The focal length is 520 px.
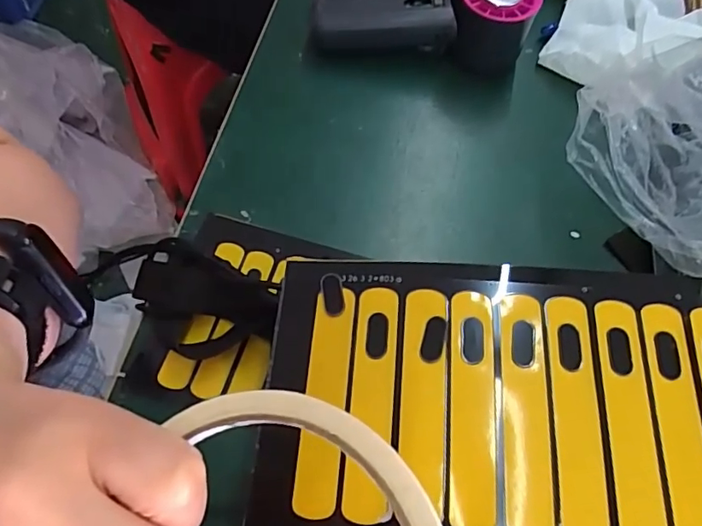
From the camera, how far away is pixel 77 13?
1.352 metres

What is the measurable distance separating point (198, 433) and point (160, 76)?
80.6cm

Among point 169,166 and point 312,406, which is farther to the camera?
point 169,166

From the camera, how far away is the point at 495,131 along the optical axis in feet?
1.221

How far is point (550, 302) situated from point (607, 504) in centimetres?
7.7

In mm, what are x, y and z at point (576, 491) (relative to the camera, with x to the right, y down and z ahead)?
(82, 83, 187)

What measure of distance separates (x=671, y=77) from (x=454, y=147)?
0.438ft

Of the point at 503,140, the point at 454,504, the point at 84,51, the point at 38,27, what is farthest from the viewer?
the point at 38,27

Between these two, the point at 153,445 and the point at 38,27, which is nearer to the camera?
the point at 153,445

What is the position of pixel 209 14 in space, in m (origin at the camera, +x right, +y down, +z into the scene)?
(-0.178, -0.314, 0.661)

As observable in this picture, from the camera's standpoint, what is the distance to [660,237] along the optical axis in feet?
0.875

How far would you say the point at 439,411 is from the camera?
0.661 feet

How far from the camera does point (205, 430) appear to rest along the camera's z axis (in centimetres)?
12.5

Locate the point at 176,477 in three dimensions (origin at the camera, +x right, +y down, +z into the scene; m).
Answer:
(-0.038, 0.046, 0.113)

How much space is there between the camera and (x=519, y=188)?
360mm

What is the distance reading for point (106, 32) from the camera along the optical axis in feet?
4.374

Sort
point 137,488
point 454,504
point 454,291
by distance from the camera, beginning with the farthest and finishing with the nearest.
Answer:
point 454,291 → point 454,504 → point 137,488

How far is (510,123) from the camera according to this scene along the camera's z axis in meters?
0.377

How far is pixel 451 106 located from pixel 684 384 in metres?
0.244

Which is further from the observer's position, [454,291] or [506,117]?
[506,117]

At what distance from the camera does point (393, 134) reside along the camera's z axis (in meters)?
0.361

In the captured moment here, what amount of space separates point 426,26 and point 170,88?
1.913ft

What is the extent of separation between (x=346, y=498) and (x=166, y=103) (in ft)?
2.717
